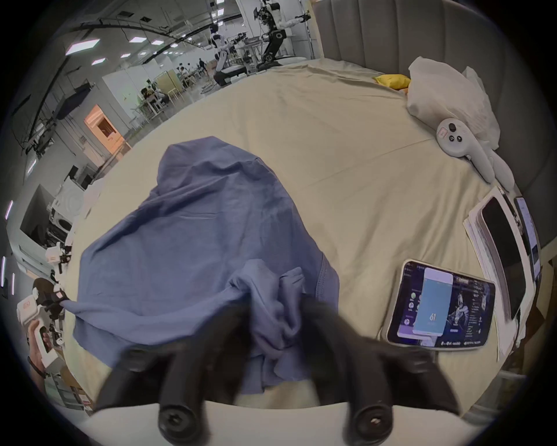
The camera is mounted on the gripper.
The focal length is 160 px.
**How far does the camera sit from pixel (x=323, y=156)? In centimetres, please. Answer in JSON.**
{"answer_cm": 18.7}

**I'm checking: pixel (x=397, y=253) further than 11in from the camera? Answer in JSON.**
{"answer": false}

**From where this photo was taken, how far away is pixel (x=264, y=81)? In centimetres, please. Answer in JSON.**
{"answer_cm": 42.3}

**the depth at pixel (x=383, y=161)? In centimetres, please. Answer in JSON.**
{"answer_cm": 16.6}

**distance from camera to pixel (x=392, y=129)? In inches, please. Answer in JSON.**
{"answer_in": 7.4}

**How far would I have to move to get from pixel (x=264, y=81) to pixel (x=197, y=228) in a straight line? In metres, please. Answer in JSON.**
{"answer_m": 0.547}

